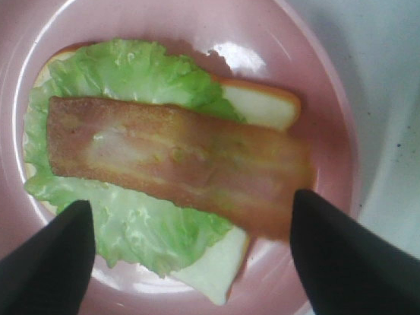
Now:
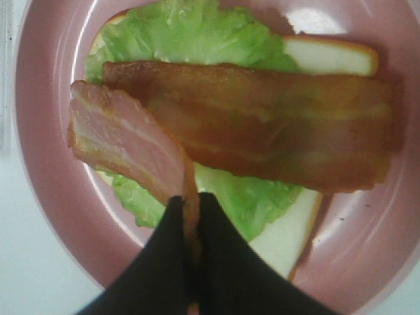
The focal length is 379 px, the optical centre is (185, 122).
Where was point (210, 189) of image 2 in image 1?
[156, 217]
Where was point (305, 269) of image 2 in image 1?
[240, 285]
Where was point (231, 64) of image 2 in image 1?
[175, 105]
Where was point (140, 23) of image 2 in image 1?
[89, 61]
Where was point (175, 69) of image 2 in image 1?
[123, 106]
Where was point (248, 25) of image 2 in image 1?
[192, 72]
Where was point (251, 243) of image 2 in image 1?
[193, 265]
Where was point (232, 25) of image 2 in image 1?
[177, 71]
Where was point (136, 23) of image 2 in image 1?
[85, 61]
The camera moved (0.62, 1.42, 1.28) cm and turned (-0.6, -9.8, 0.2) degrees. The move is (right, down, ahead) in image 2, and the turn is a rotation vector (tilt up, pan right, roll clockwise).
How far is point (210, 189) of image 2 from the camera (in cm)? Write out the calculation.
Match in image 1: (156, 217)
Lens distortion: small
With the camera's turn undone = (156, 217) rotated by (0.6, 9.8, -0.2) degrees = (221, 213)
Shift in y = 213 - 189 = 24 px
Pixels from centre = 213 - 122 = 91 px
Depth = (focal length * move down - pixels from centre * move ahead) / shift = (379 * 1.42 - 91 * 1.28) / 24 = (538.18 - 116.48) / 24 = 421.7 / 24 = 17.6 cm
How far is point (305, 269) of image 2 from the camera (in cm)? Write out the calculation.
Match in image 1: (240, 285)
Lens distortion: small
With the camera's turn undone = (240, 285) rotated by (0.6, 9.8, -0.2) degrees = (309, 287)
Shift in y = 287 - 269 = 18 px
Pixels from centre = 287 - 122 = 165 px
Depth = (focal length * move down - pixels from centre * move ahead) / shift = (379 * 1.42 - 165 * 1.28) / 18 = (538.18 - 211.2) / 18 = 326.98 / 18 = 18.2 cm
